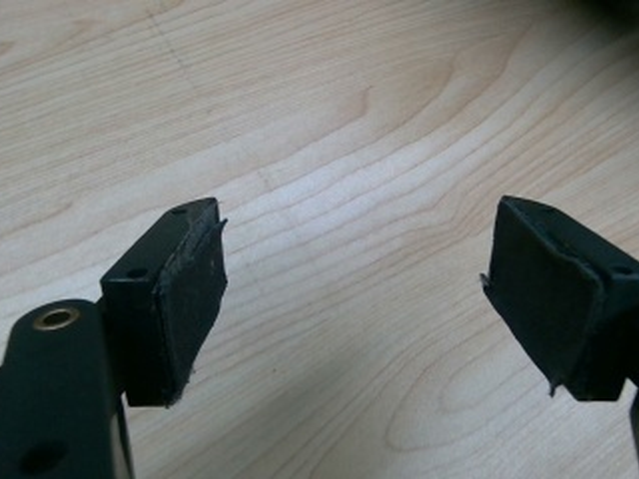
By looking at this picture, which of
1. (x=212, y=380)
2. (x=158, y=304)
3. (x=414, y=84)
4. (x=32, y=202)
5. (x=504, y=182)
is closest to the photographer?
(x=158, y=304)

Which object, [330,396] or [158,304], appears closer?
[158,304]

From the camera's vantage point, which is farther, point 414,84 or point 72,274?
point 414,84

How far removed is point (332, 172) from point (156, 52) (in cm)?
10.2

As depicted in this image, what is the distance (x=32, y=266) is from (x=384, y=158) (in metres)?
0.139

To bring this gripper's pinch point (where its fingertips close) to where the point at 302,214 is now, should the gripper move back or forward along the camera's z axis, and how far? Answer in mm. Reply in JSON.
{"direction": "forward", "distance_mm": 63}

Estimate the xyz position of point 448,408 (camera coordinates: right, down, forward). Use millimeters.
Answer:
(43, 56, 142)

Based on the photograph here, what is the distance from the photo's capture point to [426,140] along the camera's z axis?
0.191 meters

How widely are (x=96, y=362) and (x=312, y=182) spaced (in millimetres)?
125

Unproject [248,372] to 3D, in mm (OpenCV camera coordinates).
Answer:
(-23, 44, 143)

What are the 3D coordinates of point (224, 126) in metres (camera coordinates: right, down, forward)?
(-0.040, -0.048, 0.186)

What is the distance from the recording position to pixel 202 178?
17.4 cm

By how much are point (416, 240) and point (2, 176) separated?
0.161 m

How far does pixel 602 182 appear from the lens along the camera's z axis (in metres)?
0.189

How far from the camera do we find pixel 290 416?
0.138 m

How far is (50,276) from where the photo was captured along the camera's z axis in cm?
15.2

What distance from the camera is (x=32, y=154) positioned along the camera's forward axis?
0.567 feet

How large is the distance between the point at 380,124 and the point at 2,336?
0.532 ft

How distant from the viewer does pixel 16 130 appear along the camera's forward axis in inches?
6.98

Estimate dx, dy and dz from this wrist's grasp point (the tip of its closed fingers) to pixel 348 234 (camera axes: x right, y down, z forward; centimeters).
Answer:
(0.4, 0.3, 6.0)

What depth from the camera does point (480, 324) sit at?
0.156 m

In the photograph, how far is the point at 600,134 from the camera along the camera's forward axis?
0.658 feet

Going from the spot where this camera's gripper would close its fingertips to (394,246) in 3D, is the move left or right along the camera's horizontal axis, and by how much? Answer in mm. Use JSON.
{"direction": "right", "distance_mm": 22}

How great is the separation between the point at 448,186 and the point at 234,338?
0.105 m

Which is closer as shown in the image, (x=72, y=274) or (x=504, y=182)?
(x=72, y=274)

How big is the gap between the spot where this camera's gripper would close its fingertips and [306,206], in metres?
0.066

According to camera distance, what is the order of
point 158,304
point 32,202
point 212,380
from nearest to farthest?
point 158,304 → point 212,380 → point 32,202
